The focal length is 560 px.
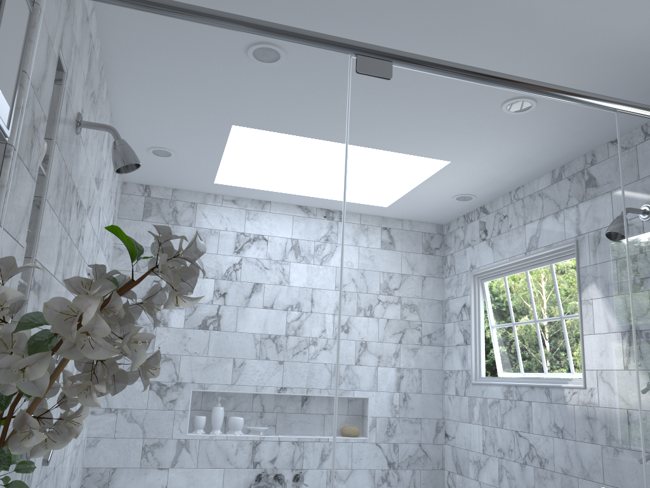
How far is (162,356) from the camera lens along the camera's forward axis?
18.0ft

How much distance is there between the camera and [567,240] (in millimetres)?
5348

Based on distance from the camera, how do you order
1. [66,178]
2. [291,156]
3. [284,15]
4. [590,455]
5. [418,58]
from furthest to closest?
[291,156]
[66,178]
[590,455]
[284,15]
[418,58]

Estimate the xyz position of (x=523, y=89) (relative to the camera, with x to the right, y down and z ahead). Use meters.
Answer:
(0.56, -0.43, 1.57)

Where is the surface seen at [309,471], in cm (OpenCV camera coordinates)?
(-14, 197, 489)

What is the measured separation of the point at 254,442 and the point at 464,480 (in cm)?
185

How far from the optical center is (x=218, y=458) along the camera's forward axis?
4936 millimetres

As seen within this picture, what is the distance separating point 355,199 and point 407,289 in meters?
1.19

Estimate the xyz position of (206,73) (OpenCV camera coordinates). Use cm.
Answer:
(-120, -173, 571)

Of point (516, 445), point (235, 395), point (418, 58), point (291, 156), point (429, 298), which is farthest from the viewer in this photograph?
point (291, 156)

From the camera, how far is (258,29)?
136cm

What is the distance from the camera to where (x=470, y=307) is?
18.7 ft

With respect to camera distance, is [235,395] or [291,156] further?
[291,156]

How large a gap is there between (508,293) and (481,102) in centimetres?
192

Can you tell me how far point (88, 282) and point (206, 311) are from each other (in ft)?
17.0

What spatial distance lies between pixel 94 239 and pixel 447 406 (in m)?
3.70

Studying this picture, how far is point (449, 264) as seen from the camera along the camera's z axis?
246 inches

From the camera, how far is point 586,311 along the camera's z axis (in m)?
4.85

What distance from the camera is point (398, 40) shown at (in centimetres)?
195

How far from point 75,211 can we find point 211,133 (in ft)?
5.51

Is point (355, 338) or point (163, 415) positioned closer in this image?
point (163, 415)

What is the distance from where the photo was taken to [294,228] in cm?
638

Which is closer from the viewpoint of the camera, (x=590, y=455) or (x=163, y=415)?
(x=590, y=455)
